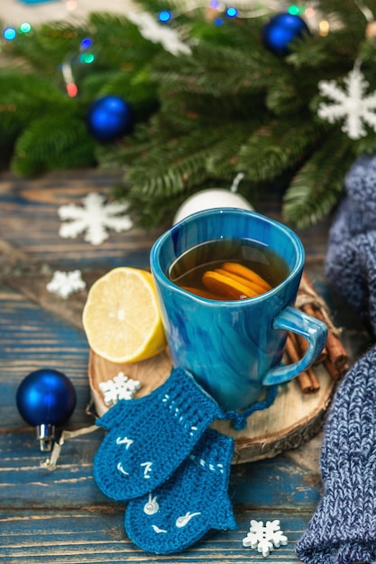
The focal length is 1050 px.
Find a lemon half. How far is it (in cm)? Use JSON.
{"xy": [123, 316], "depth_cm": 64.1}
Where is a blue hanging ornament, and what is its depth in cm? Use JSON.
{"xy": [46, 403], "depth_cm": 61.9}
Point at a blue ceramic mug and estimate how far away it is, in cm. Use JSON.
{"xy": [241, 323], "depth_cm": 56.0}
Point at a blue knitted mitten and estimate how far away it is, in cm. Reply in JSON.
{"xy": [151, 436], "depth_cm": 59.6}
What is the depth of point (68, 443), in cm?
63.1
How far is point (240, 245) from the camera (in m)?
0.611
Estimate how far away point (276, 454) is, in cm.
61.8
